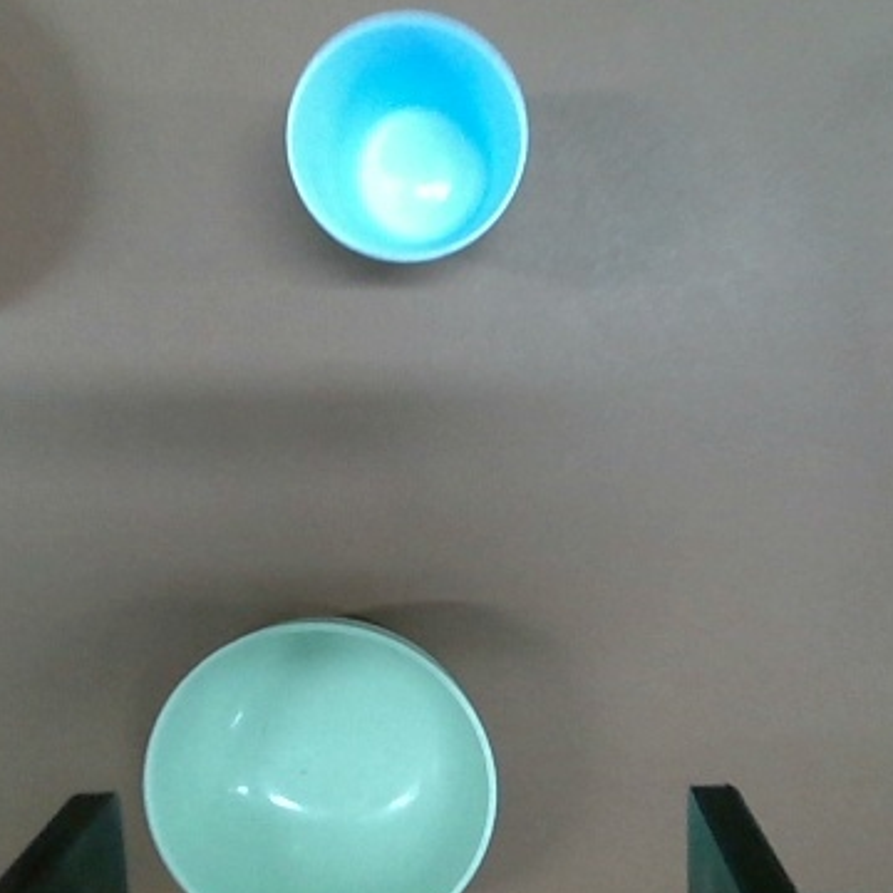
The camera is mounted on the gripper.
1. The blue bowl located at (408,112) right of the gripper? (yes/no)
no
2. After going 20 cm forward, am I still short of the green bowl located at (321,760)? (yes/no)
yes
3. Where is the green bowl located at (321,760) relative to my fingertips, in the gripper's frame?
left 5.2 cm / down 10.0 cm / forward 23.7 cm
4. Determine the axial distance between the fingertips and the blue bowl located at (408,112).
about 23.6 cm
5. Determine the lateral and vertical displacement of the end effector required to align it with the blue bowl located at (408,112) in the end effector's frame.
left 1.2 cm / up 16.8 cm
